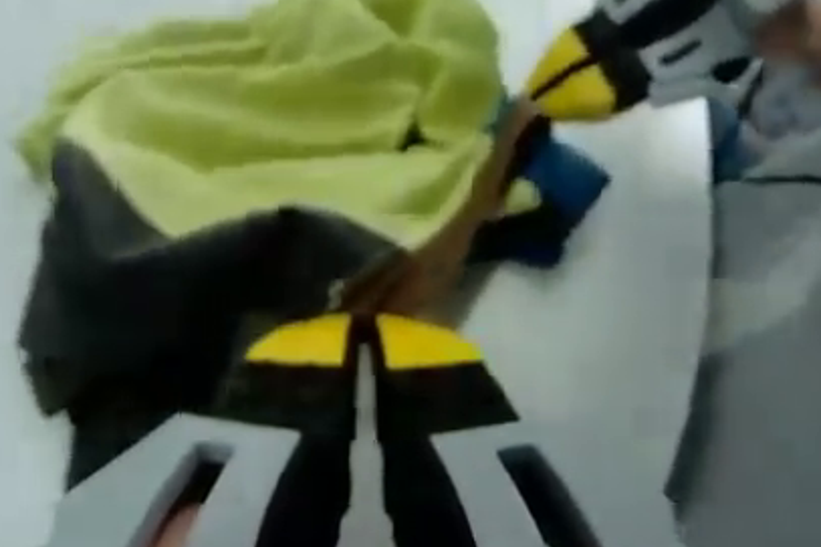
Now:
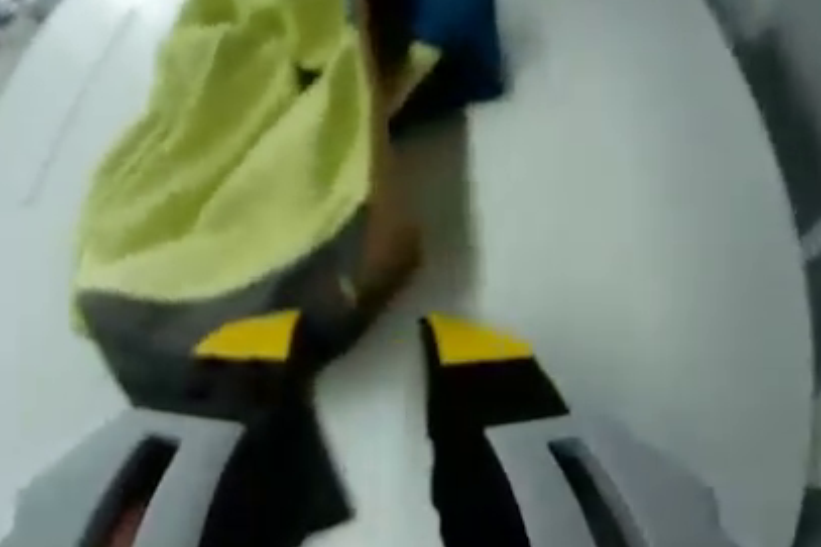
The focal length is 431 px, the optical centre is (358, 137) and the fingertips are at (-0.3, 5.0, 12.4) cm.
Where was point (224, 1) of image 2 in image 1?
[405, 11]
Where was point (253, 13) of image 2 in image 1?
[422, 48]
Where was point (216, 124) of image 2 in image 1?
[308, 102]
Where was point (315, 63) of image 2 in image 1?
[432, 135]
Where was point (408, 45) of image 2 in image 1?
[516, 178]
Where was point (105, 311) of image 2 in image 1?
[84, 184]
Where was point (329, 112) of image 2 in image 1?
[421, 189]
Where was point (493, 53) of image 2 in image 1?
[567, 230]
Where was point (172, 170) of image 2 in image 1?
[235, 101]
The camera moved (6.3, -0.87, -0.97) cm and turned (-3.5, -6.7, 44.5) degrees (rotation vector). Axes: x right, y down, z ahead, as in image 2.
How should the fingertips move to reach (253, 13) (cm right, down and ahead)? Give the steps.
Match in image 1: (422, 48)
Lens distortion: small
With the camera's turn undone = (422, 48) rotated by (3.5, 6.7, -44.5) degrees = (377, -18)
Shift in x = 377 - 253 = 124 px
Pixels from centre = 377 - 358 = 19 px
Depth = (focal length * move right - pixels from centre * move ahead) / shift = (431 * 6.3 - 19 * (-0.97)) / 124 = (2715.3 - (-18.43)) / 124 = 2733.73 / 124 = 22.0 cm
Right of the camera: about -5.7 cm
Down from the camera: about -6.7 cm
From the fingertips = (right, down, depth) - fingertips = (-5.7, -6.7, 22.0) - (-0.3, 5.0, 12.4) = (-5.4, -11.7, 9.6) cm
Between the fingers? no
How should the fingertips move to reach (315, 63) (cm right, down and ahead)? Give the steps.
Match in image 1: (432, 135)
Lens distortion: small
With the camera's turn undone = (432, 135) rotated by (3.5, 6.7, -44.5) degrees = (447, 39)
Shift in x = 447 - 315 = 132 px
Pixels from centre = 447 - 358 = 89 px
Depth = (focal length * move right - pixels from centre * move ahead) / shift = (431 * 6.3 - 89 * (-0.97)) / 132 = (2715.3 - (-86.33)) / 132 = 2801.63 / 132 = 21.2 cm
Right of the camera = (x - centre x) * depth / focal length = (315 - 358) * 21.2 / 431 = -2.1 cm
Down from the camera = (y - centre y) * depth / focal length = (63 - 137) * 21.2 / 431 = -3.6 cm
From the fingertips = (right, down, depth) - fingertips = (-2.1, -3.6, 21.2) - (-0.3, 5.0, 12.4) = (-1.8, -8.6, 8.8) cm
Between the fingers? no
